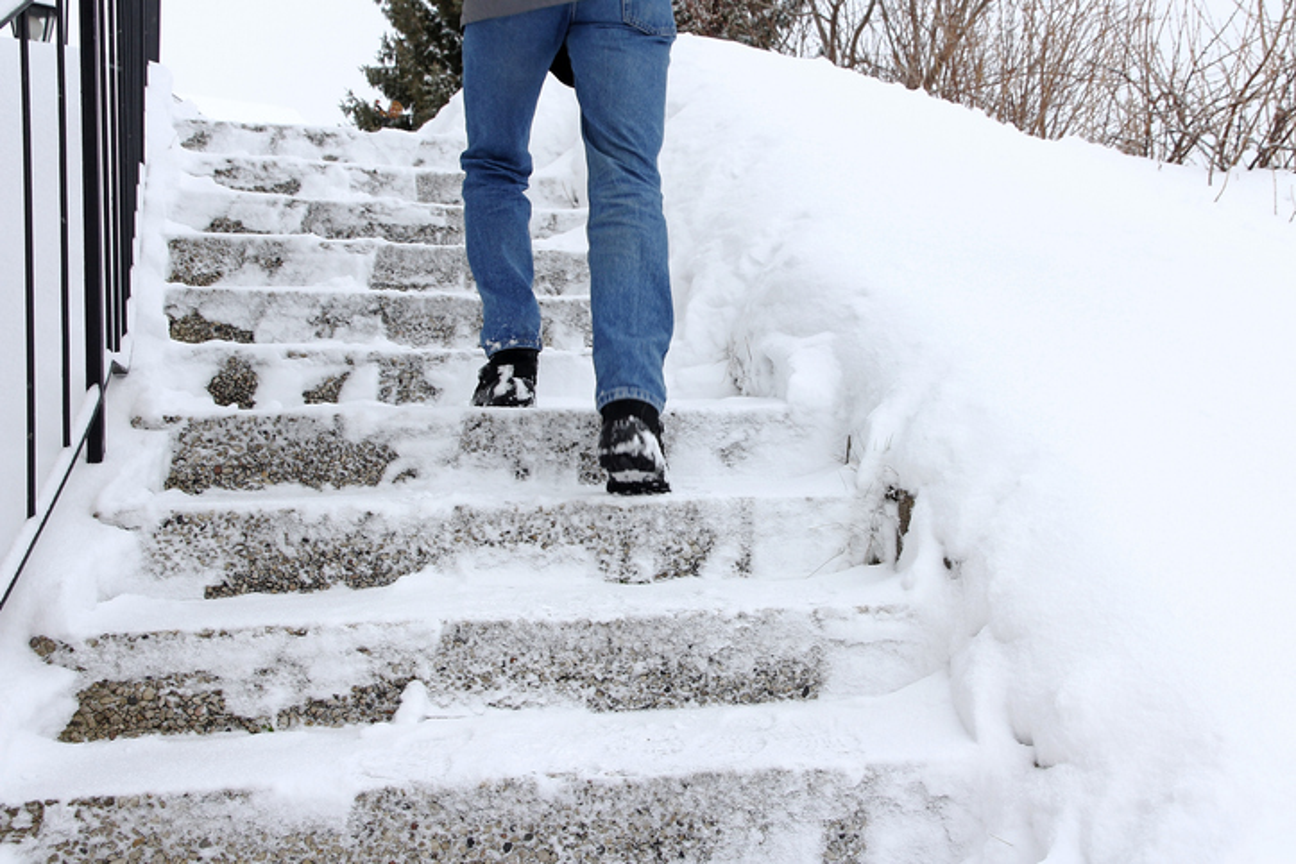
[request] So is the railing post seen at (29, 245) further from the camera than 0.8 metres, would you say?
[reply] yep
[request] From the camera, how far is the black winter boot seen at (632, 449)? Measure in meters. Digits only.
[reply] 1.76
[request] Distance, the railing post seen at (29, 245) to the concrete step seen at (477, 664)? Measure in meters. Digits only.
[reply] 0.89
